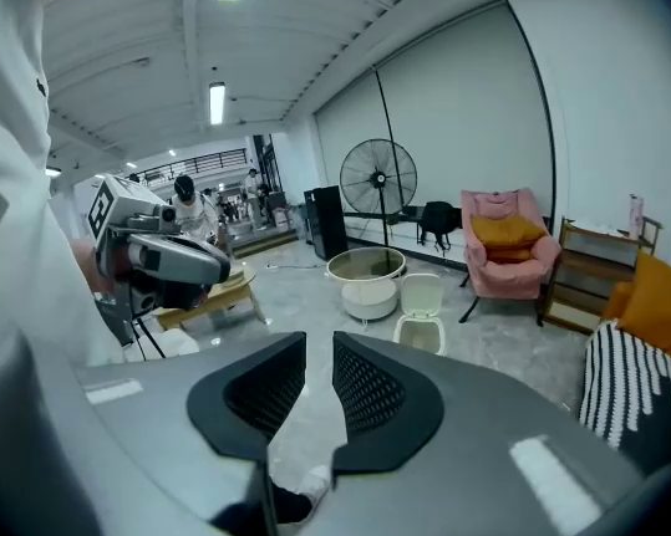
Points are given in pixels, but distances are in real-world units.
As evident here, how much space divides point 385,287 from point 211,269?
150.6 cm

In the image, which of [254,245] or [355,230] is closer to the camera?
[355,230]

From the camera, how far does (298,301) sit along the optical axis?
1925mm

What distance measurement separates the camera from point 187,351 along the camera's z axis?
90.0cm

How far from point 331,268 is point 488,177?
1738 mm

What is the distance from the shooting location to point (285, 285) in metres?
2.28

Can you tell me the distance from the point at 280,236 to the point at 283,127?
2681mm

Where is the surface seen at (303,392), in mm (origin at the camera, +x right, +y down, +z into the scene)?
(-179, 746, 1021)

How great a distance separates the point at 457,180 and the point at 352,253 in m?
1.38

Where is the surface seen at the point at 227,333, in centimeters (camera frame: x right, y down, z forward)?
(-98.5, 63.8, 155.4)

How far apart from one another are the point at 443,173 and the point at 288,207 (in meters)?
3.72

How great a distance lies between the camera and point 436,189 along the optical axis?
1.92 metres

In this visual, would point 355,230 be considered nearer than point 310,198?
No

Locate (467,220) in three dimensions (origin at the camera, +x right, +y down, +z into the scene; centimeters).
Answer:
(103.9, -33.9, 128.1)

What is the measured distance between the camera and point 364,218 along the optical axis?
3236mm

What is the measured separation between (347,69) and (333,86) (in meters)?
0.44

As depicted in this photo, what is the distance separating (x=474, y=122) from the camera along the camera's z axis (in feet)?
4.08

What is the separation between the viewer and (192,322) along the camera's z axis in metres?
1.73

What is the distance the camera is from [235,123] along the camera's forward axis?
295.6cm

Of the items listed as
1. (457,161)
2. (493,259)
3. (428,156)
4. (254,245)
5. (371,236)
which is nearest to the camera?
(493,259)

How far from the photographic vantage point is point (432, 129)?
1.61 meters

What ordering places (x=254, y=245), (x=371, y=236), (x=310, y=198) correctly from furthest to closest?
(x=254, y=245) > (x=371, y=236) > (x=310, y=198)
